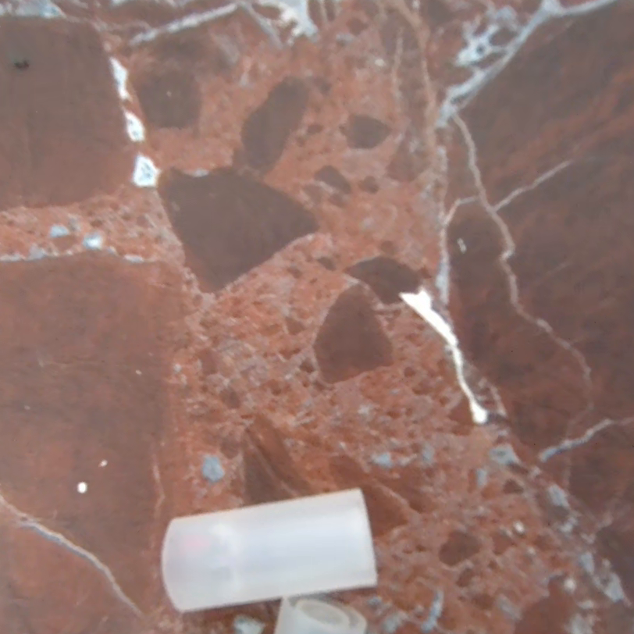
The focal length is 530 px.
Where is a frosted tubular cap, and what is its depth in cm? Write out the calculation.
Position in the image: (278, 549)
Endpoints: (161, 564), (370, 536)
Span in the image = √((370 − 161)² + (564 − 536)²) = 211 px
Real span ≈ 3.8 cm
Depth = focal length × real span ÷ span in the image = 530 × 3.8 ÷ 211 = 9.5 cm
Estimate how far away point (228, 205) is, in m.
0.108
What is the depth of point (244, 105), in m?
0.109
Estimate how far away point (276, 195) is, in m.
0.107
